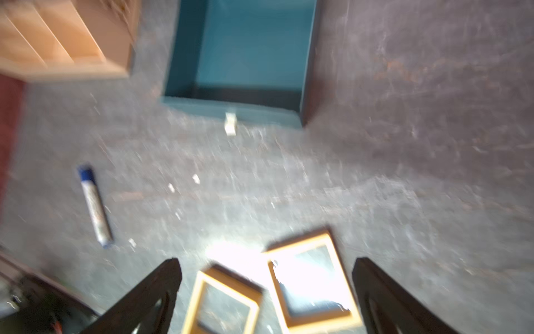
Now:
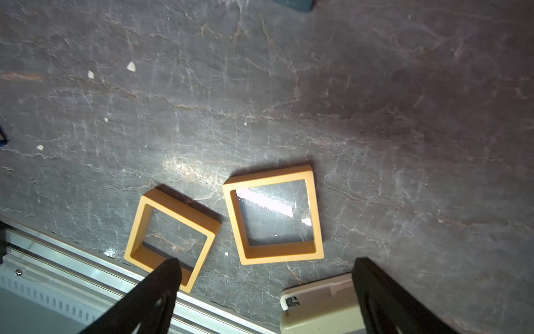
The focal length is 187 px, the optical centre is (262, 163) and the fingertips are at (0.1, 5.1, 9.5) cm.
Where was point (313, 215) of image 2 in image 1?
[341, 277]
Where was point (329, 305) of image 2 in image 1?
out of view
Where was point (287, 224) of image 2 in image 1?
[321, 290]
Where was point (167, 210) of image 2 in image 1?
[217, 284]
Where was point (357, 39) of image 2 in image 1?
[339, 137]
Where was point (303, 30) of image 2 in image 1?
[302, 139]
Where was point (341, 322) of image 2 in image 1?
out of view
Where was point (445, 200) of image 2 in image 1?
[463, 248]
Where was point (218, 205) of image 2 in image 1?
[259, 277]
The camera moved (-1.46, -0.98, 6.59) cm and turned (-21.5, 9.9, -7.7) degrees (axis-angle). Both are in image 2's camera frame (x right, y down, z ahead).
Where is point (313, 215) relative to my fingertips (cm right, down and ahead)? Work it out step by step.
In image 1: (341, 277)
Lens distortion: small
With the camera's turn undone = (341, 277) rotated by (21.5, -9.9, 7.7) degrees = (288, 198)
Shift in x = 288 - 313 = -25 px
Pixels from centre = 288 - 262 = 26 px
Depth = (focal length * move right - pixels from centre * move ahead) / shift = (187 * (-1.46) - 26 * 6.59) / (-25) = (-273.02 - 171.34) / (-25) = -444.36 / (-25) = 17.8 cm
Right of the camera ≈ 4.8 cm
Down from the camera ≈ 4.6 cm
Offset = (right, down, depth) - fingertips = (4.8, 4.6, 17.8) - (0.1, 5.1, 9.5) = (4.7, -0.5, 8.3) cm
Between the fingers? no
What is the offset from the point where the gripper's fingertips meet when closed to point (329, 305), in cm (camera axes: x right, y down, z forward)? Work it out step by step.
In image 1: out of view, so can't triangulate
Depth ≈ 19.1 cm
Right of the camera ≈ 6.8 cm
Down from the camera ≈ 13.6 cm
Offset = (right, down, depth) - fingertips = (6.8, 13.6, 19.1) - (0.1, 5.1, 9.5) = (6.7, 8.5, 9.6) cm
Between the fingers? no
